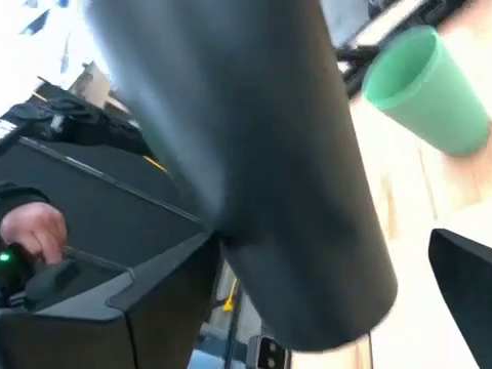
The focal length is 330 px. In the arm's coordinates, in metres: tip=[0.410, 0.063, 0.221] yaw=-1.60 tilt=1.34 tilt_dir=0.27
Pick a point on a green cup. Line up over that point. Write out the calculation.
Green cup: pixel (416, 86)
Where the gripper would land: (323, 242)
Offset right in the image ≈ 0.029 m
Offset up in the image ≈ 0.197 m
Image right, in the arm's axes = (cos(yaw), sin(yaw)) = (cos(-1.60), sin(-1.60)) = (-0.029, -1.000)
Image up, in the arm's axes = (-sin(yaw), cos(yaw)) = (1.000, -0.029)
Move = offset right × image right + offset up × image up = 0.029 × (-0.029, -1.000) + 0.197 × (1.000, -0.029) = (0.196, -0.035) m
Target = tip + move = (0.410, 0.063) + (0.196, -0.035) = (0.606, 0.028) m
Distance to move = √(0.196² + (-0.035)²) = 0.199 m
Lined up already (within 0.02 m)? 0.199 ≥ 0.02, so no
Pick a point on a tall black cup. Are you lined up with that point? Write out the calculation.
Tall black cup: pixel (224, 73)
Where the gripper would land: (323, 242)
Offset right in the image ≈ 0.024 m, ignoring height (the point only appears left of the landing spot because of the viewpoint)
Offset up in the image ≈ 0.014 m
Image right, in the arm's axes = (cos(yaw), sin(yaw)) = (cos(-1.60), sin(-1.60)) = (-0.029, -1.000)
Image up, in the arm's axes = (-sin(yaw), cos(yaw)) = (1.000, -0.029)
Move = offset right × image right + offset up × image up = 0.024 × (-0.029, -1.000) + 0.014 × (1.000, -0.029) = (0.013, -0.024) m
Target = tip + move = (0.410, 0.063) + (0.013, -0.024) = (0.423, 0.039) m
Distance to move = √(0.013² + (-0.024)²) = 0.027 m
Lined up (within 0.02 m)? 0.027 ≥ 0.02, so no
